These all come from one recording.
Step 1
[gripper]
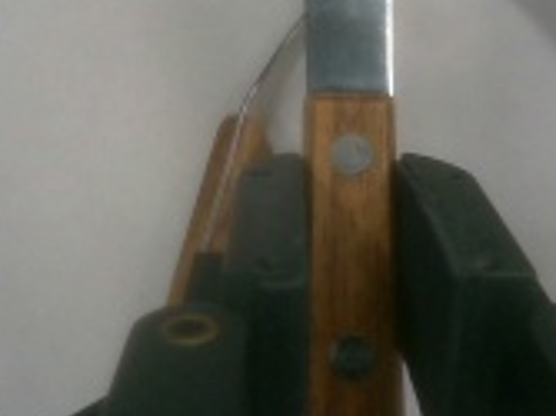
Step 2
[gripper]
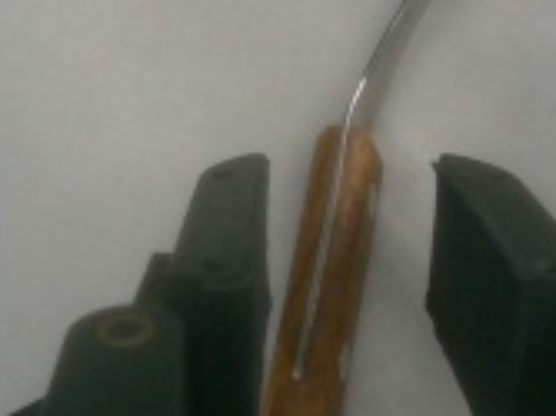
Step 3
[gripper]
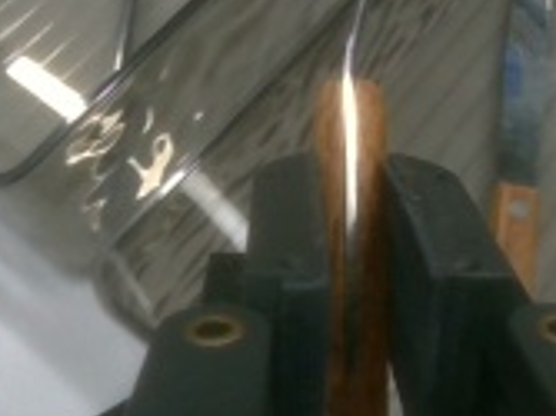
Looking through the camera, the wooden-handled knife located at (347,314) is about 8.5 cm away.
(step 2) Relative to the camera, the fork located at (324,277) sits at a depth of 11.6 cm.
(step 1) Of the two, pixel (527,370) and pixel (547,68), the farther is pixel (547,68).
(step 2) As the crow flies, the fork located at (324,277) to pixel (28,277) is 5.5 cm.
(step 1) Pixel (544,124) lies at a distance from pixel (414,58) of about 3.4 cm.
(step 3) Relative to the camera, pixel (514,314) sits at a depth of 6.8 cm.
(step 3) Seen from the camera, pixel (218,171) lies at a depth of 16.7 cm.
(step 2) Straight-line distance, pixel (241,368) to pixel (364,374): 5.6 cm.
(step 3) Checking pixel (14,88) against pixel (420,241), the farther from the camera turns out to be pixel (14,88).
